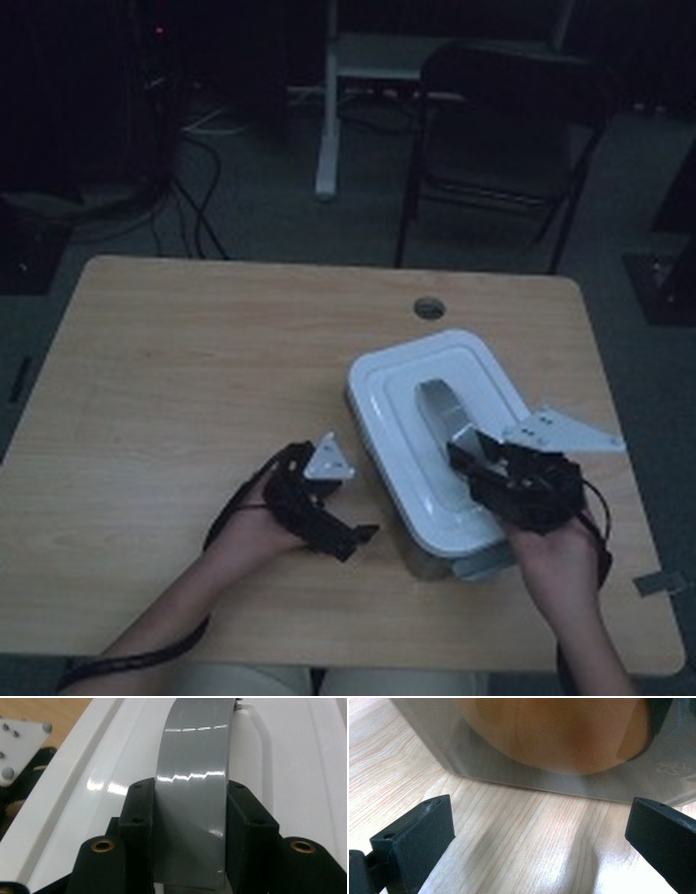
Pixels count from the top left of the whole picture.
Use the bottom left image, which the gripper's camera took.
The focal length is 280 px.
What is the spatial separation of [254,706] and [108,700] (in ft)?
0.35

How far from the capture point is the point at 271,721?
19.3 centimetres

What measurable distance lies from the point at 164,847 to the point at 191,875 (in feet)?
0.04

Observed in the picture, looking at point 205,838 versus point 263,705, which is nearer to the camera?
point 205,838

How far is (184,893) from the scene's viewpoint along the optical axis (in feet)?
0.32

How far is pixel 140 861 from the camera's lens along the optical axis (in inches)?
2.95

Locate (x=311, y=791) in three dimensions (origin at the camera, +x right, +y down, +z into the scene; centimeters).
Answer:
(7.4, -0.3, 15.3)

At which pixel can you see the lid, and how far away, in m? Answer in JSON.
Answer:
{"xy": [302, 765], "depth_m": 0.169}

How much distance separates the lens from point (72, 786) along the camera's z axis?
0.16 m

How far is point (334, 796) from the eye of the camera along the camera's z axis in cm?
14.8

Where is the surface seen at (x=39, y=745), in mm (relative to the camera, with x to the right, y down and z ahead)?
(-90, -34, 181)

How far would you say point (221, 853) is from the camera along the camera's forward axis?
0.09 metres

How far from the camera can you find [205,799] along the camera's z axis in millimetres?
93

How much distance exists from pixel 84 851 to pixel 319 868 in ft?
0.18

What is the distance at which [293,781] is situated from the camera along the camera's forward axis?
16.1 cm

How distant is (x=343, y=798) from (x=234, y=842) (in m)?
0.09

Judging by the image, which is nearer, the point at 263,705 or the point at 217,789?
the point at 217,789

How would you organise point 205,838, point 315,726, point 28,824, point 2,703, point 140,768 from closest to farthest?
point 205,838 < point 28,824 < point 140,768 < point 315,726 < point 2,703
